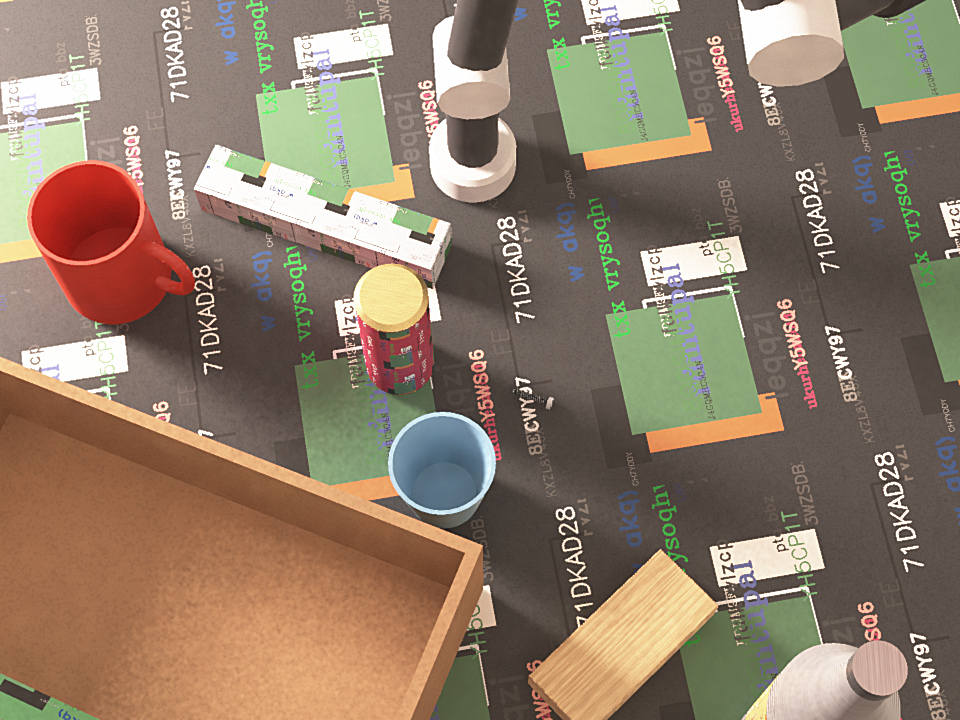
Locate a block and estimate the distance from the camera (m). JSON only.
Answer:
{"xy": [623, 642], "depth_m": 1.169}

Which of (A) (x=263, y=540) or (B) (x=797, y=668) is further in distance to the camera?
(A) (x=263, y=540)

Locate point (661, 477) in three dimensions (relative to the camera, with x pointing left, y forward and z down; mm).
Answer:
(-138, 1246, 89)

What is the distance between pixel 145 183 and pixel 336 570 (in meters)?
0.366

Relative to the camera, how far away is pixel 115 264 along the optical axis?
120.7 cm

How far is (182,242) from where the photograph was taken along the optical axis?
1322mm

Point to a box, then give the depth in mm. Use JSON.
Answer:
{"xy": [321, 214], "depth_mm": 1288}

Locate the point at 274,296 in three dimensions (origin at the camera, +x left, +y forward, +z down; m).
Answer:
(0.164, 1.304, -0.051)

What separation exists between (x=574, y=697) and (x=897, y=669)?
12.49 inches

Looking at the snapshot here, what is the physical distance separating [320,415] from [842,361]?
409 mm

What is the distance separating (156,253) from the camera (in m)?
1.213

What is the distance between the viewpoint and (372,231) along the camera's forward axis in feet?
4.206

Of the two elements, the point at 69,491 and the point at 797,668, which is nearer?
the point at 797,668

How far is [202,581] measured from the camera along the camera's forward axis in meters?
1.215

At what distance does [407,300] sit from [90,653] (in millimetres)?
349

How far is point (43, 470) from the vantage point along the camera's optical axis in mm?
1247

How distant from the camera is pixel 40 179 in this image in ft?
4.409

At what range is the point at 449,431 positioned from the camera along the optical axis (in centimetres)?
120.4

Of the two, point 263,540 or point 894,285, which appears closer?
point 263,540
